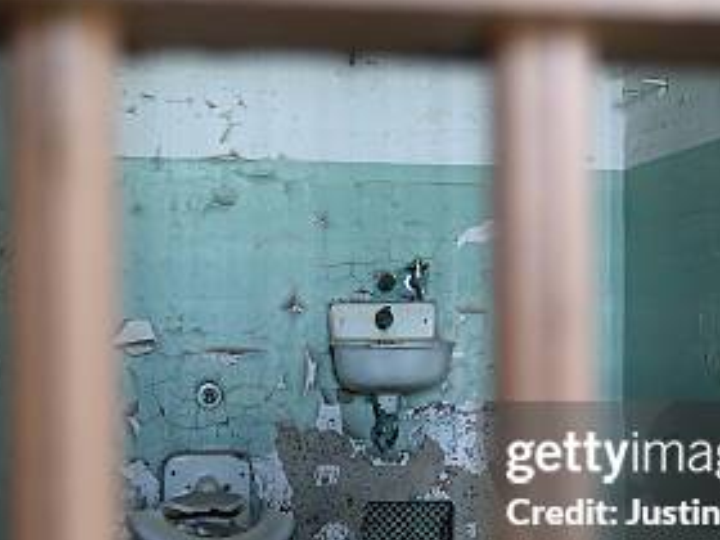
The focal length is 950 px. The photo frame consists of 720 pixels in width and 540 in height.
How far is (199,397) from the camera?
117 inches

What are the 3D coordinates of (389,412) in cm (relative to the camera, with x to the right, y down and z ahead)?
(9, 45, 298)

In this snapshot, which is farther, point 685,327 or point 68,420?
point 685,327

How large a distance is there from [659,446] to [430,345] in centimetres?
70

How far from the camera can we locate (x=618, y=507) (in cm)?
308

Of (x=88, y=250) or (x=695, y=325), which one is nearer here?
(x=88, y=250)

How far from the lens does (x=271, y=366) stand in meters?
3.02

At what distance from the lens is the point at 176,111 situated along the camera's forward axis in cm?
300

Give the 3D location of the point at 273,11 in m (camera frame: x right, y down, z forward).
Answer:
(-0.04, -0.11, 0.42)

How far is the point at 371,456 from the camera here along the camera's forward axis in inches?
122

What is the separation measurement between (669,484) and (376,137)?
4.62ft

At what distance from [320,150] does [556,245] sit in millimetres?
2686

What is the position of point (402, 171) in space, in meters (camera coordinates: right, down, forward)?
(0.14, -0.32, 3.14)

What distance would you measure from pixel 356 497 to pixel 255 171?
1.11 meters

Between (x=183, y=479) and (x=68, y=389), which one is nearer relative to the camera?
(x=68, y=389)

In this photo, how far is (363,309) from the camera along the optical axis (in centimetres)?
295

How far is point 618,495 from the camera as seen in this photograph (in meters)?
3.09

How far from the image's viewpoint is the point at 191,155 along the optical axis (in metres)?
3.00

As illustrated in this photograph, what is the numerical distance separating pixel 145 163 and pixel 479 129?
1099 millimetres

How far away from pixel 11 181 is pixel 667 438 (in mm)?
2569

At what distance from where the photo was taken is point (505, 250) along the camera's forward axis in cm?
44
